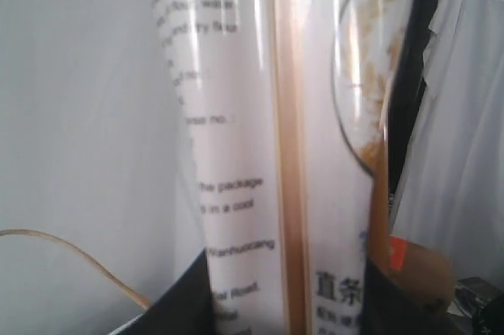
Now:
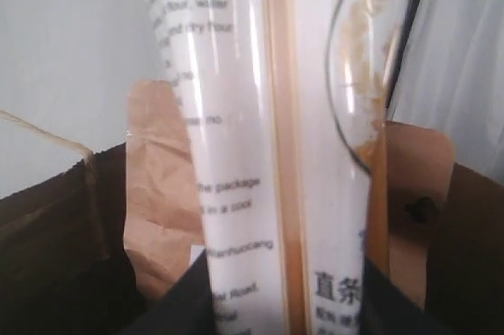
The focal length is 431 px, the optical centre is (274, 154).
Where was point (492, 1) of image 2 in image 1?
[491, 102]
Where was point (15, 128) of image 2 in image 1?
[34, 228]
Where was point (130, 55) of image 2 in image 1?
[147, 159]
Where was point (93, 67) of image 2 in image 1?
[112, 171]
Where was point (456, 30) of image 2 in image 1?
[458, 126]
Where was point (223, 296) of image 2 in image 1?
moved
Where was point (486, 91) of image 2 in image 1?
[489, 186]
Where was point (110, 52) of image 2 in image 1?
[129, 157]
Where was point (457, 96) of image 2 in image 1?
[462, 190]
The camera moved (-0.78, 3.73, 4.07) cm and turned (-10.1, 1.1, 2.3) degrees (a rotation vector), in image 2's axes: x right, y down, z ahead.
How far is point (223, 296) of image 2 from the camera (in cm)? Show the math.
Same point in image 1: it moved, so can't triangulate
Estimated depth ≈ 7.9 cm
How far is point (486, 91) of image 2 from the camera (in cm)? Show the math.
Same point in image 1: (489, 186)
Lens distortion: small
Without the rotation = (489, 186) rotated by (10.1, -1.1, -2.3) degrees = (479, 101)
Disparity in y = 101 − 91 = 10 px
Pixels from centre = 101 − 154 = -53 px
Depth = (focal length × move down − pixels from centre × move ahead) ÷ disparity = (431 × 3.73 − (-53) × 4.07) ÷ 10 = (1607.63 − (-215.71)) ÷ 10 = 1823.34 ÷ 10 = 182.3 cm
